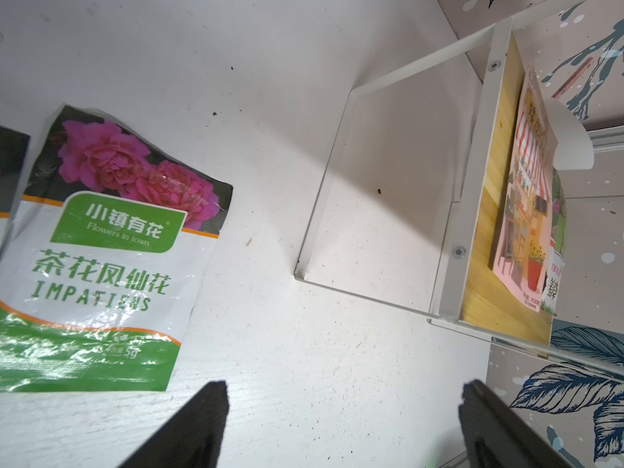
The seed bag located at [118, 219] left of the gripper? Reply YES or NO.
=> YES
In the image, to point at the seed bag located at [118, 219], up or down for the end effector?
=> up
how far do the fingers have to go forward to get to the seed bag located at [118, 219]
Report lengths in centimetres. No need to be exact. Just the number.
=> 9
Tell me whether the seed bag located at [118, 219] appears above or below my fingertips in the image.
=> above
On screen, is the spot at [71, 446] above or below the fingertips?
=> below
